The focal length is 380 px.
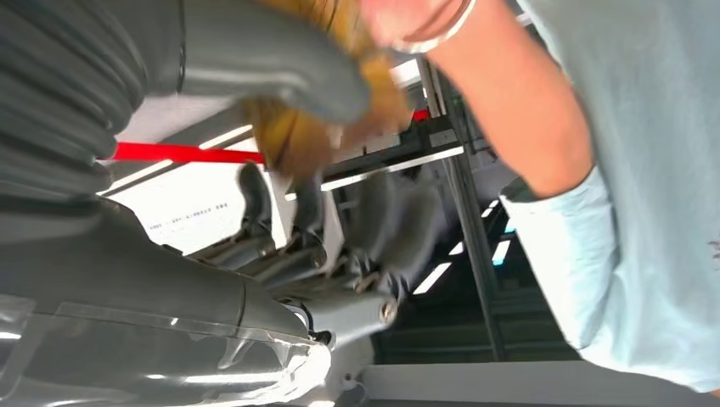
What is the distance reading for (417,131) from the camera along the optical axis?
108.0cm

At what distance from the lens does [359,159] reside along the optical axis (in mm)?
1000
